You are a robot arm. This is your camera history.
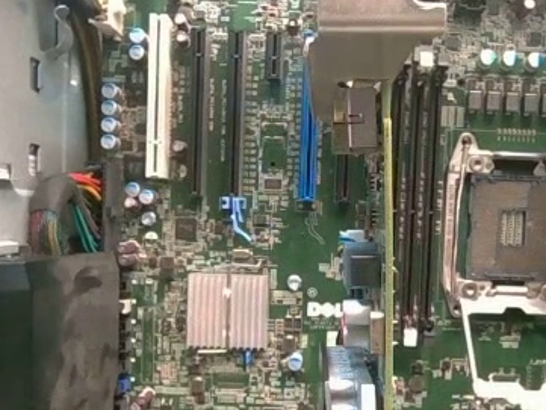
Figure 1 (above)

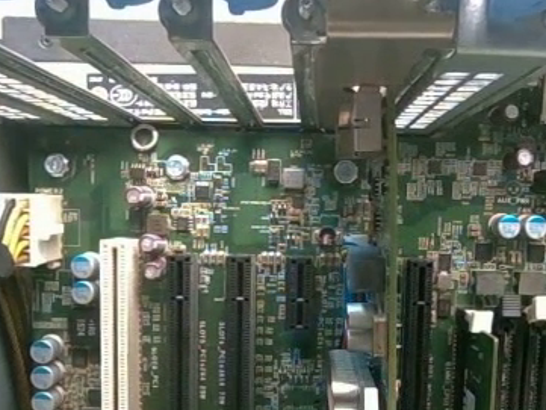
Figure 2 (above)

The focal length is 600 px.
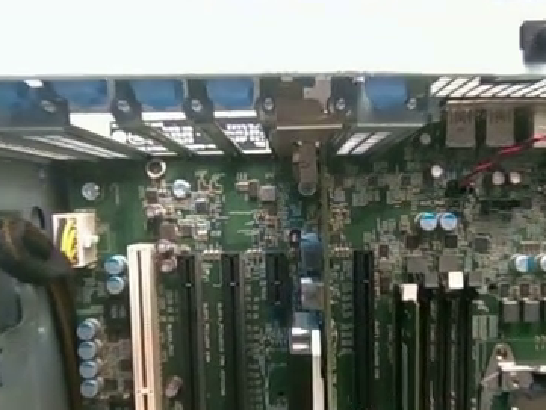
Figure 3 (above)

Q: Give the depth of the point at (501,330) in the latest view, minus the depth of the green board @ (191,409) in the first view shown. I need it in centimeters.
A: -5.7 cm.
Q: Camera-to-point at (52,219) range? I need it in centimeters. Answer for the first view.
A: 27.2 cm.
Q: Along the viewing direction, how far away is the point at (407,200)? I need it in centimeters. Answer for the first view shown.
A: 32.7 cm.
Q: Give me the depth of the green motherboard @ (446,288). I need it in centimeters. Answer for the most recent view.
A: 26.2 cm.
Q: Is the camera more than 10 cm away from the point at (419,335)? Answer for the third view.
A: Yes.
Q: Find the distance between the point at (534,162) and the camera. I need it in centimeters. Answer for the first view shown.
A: 32.4 cm.
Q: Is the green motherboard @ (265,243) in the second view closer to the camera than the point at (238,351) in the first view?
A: Yes.
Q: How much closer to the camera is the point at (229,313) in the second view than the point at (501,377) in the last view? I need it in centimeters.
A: 6.3 cm.
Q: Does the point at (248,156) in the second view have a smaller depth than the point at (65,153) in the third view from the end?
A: Yes.
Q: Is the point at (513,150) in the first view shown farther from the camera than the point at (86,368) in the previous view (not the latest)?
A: Yes.
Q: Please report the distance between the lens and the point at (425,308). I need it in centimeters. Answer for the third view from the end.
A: 32.4 cm.
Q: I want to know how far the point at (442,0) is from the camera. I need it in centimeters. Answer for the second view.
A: 9.8 cm.
